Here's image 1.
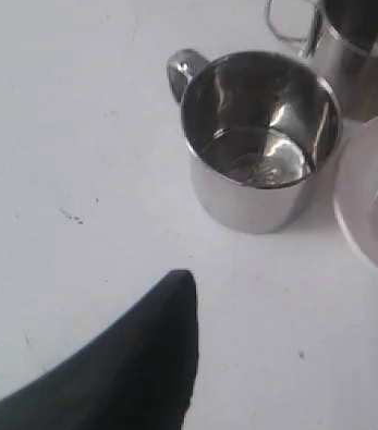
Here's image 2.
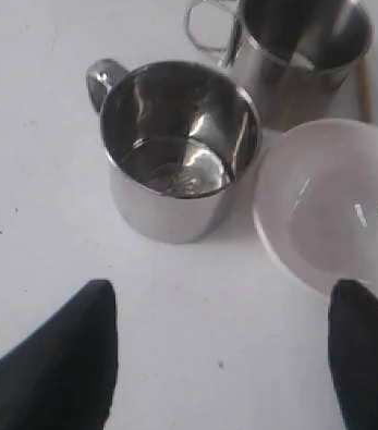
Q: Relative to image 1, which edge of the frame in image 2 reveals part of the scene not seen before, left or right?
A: Right
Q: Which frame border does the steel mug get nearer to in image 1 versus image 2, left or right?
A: Right
